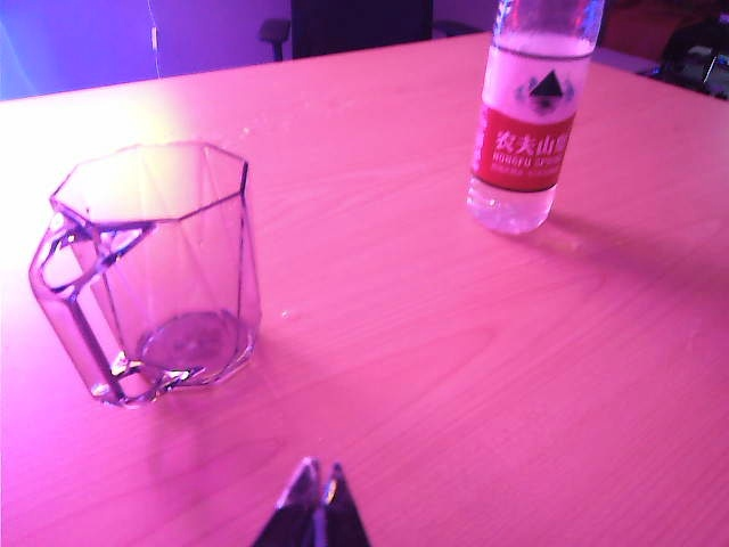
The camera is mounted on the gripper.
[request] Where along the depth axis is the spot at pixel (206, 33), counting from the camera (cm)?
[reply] Close to 164.9 centimeters.
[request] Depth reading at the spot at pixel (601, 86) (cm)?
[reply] The spot at pixel (601, 86) sits about 70.0 centimeters away.
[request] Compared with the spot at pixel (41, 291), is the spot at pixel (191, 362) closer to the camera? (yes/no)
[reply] no
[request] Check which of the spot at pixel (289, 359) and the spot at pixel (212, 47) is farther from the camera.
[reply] It's the spot at pixel (212, 47).
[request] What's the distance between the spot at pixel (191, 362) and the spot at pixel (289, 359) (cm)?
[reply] Just about 5.4 centimeters.
